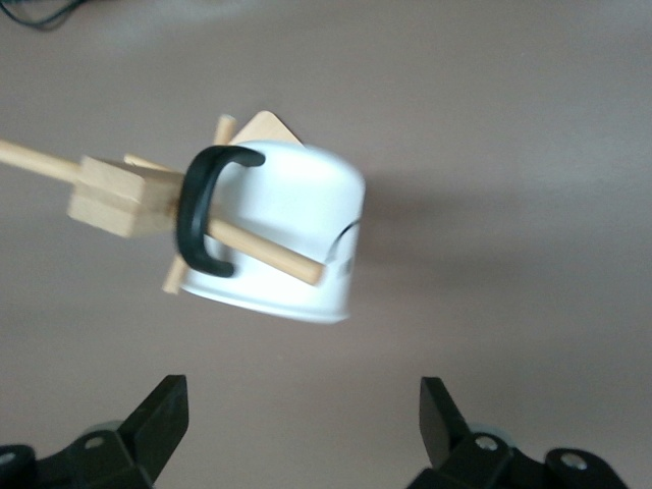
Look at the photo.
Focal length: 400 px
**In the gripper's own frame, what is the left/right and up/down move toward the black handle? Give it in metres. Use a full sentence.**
Aiming the tool tip at the black handle without moving forward requires 0.045 meters to the left and 0.094 meters up.

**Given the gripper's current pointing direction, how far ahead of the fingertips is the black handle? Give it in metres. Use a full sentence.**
For the fingertips to be even with the black handle, the arm must advance 0.016 meters.

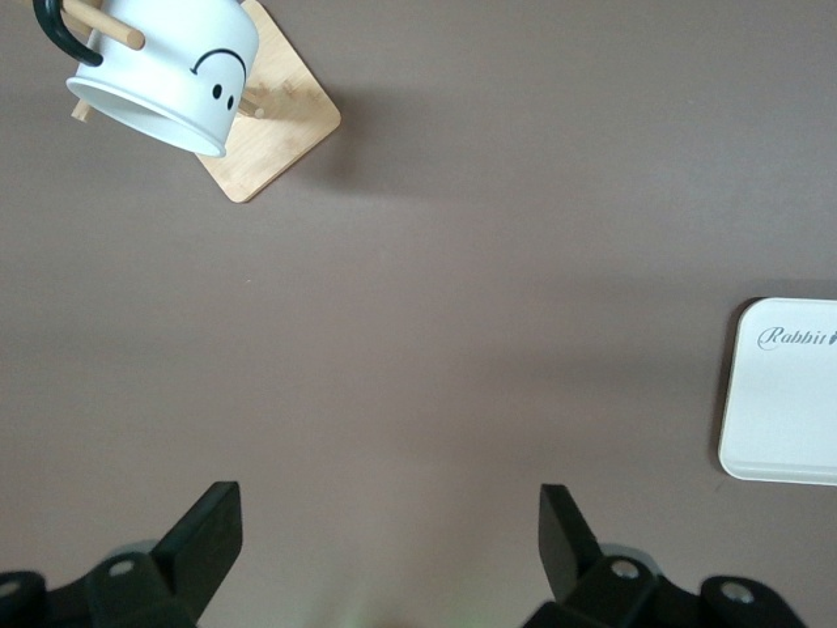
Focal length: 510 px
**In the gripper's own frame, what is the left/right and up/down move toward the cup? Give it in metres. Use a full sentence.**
Aiming the tool tip at the cup without moving forward requires 0.134 meters to the left and 0.184 meters up.

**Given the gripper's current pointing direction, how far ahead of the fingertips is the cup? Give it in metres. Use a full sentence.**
For the fingertips to be even with the cup, the arm must advance 0.146 meters.

